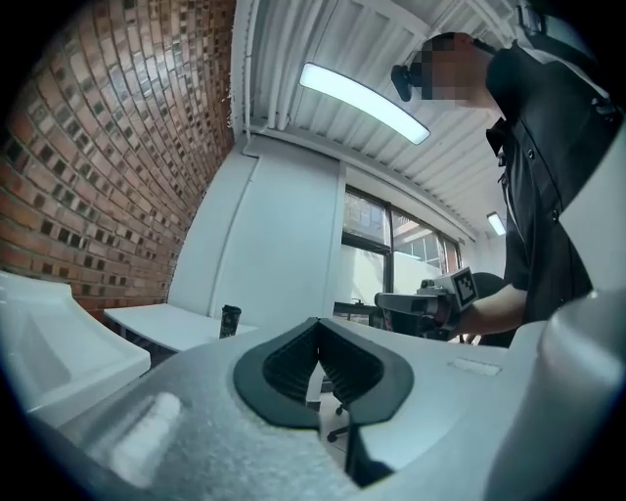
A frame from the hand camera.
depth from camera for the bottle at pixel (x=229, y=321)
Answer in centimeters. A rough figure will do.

55 cm

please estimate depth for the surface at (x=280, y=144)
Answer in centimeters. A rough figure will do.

157 cm

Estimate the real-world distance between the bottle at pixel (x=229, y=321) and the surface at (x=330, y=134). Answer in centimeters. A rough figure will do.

213 cm

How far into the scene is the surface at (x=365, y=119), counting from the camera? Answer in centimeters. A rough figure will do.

137 cm

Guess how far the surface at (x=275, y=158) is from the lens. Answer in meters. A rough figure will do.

1.49 m

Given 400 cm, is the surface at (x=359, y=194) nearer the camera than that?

Yes

